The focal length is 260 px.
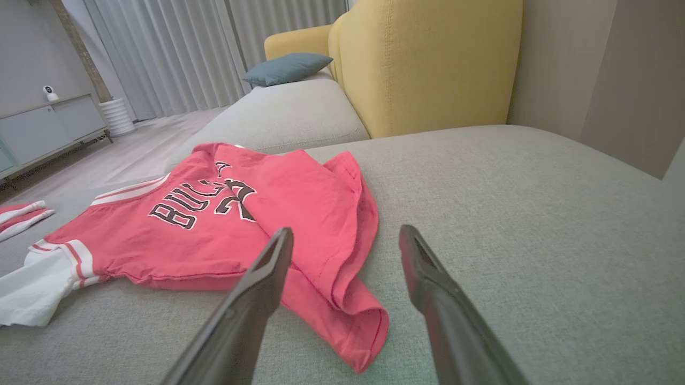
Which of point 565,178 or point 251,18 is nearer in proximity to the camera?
point 565,178

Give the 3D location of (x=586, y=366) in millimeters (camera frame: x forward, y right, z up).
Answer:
(144, 141, -88)

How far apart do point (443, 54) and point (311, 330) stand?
57.2 centimetres

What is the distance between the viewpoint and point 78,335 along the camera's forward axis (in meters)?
0.199

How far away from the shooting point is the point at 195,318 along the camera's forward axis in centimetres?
19.9

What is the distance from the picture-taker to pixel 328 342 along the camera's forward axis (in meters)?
0.162

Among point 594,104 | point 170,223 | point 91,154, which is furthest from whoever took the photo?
point 91,154

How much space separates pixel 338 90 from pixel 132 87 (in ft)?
12.223

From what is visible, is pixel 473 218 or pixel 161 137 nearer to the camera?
pixel 473 218

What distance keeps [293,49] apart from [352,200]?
9.342 feet

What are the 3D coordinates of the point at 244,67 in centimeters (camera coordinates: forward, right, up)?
(336.3, -126.0, 190.3)

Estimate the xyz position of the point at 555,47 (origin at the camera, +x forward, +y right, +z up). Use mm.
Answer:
(471, 399, 311)

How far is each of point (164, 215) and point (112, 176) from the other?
1.983m

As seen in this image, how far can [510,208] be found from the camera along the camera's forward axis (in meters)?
0.253

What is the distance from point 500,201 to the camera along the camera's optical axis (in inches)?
10.40

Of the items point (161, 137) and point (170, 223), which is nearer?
point (170, 223)

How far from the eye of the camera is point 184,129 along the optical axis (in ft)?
8.676

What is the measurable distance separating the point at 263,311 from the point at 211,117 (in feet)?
11.446

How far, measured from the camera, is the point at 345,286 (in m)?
0.173

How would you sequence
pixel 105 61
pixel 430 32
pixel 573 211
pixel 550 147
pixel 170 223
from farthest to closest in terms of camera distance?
1. pixel 105 61
2. pixel 430 32
3. pixel 550 147
4. pixel 170 223
5. pixel 573 211

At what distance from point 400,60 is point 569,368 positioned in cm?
55.7

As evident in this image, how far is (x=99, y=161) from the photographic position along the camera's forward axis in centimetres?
210.4

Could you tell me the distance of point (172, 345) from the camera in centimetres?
18.6
